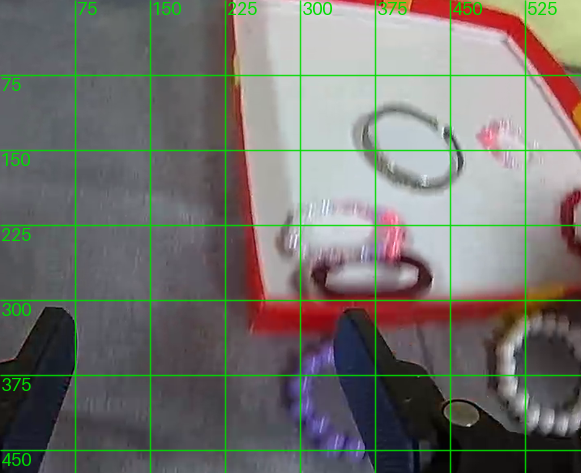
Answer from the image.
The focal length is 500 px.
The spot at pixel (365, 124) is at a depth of 28.4 cm.
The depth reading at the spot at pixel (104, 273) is 20.0 cm.
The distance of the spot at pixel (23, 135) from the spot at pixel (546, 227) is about 30.0 cm.
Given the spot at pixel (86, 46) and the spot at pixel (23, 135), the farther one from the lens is the spot at pixel (86, 46).
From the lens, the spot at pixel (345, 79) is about 30.8 cm away.
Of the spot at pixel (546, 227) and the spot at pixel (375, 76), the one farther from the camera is the spot at pixel (375, 76).
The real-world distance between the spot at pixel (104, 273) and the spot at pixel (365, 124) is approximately 16.9 cm.
